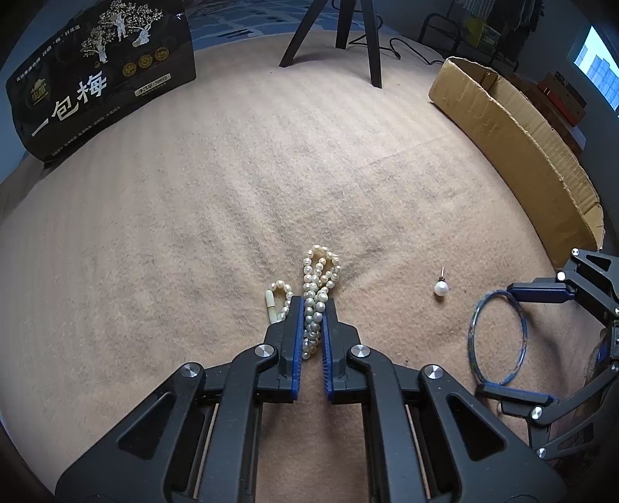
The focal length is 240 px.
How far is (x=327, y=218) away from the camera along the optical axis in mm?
143

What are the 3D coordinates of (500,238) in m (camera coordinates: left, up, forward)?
(-0.155, 0.004, 0.149)

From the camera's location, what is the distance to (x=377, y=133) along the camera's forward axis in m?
0.183

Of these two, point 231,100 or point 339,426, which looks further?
point 231,100

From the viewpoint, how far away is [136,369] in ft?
0.307

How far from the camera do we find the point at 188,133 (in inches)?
6.62

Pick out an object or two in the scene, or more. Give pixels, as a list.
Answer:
- pearl necklace (318, 286)

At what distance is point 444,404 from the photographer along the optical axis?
4.9 centimetres

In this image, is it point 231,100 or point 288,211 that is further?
point 231,100

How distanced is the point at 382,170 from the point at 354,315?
10.6 centimetres

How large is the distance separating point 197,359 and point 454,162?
24.5cm

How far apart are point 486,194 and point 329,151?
0.146 metres

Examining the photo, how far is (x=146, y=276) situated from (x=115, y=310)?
0.033 metres

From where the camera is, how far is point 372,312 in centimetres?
12.1

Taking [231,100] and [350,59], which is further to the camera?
[350,59]

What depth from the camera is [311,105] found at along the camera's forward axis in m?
0.193

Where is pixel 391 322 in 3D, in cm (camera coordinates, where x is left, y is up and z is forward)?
(-4.4, -4.3, 11.9)

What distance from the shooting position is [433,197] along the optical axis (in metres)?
0.159
